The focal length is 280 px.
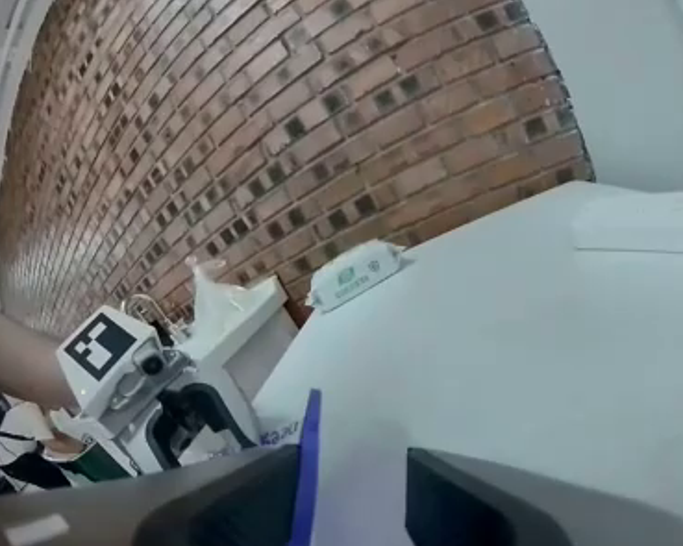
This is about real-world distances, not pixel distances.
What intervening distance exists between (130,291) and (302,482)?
134.1cm

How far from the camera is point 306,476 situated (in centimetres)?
9.2

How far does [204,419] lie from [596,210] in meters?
0.496

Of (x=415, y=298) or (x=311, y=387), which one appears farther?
(x=415, y=298)

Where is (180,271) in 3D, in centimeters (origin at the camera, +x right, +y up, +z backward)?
(-57.2, 1.7, -93.0)

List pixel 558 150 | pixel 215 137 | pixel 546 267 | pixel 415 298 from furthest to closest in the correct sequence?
pixel 215 137 → pixel 558 150 → pixel 415 298 → pixel 546 267

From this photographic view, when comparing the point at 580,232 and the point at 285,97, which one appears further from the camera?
the point at 285,97

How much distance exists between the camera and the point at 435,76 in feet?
1.686

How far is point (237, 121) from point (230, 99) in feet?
0.207

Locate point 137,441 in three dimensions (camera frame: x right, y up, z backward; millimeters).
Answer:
(-172, -133, -179)

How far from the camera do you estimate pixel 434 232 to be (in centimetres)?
63.8

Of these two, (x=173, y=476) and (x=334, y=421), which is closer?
(x=173, y=476)

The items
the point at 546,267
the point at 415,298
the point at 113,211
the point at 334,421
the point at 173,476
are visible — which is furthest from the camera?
the point at 113,211

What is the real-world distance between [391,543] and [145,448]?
7.88 inches

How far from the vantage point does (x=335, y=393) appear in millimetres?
271

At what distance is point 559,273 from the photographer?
0.253m

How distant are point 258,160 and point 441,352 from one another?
0.659 m

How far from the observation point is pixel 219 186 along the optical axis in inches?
29.83

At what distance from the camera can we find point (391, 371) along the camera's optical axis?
0.853 ft

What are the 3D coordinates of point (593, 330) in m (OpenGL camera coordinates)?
(0.196, -0.039, -0.167)

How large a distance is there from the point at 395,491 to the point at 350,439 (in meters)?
0.065

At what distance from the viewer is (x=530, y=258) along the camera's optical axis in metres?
0.310

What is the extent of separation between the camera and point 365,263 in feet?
1.615
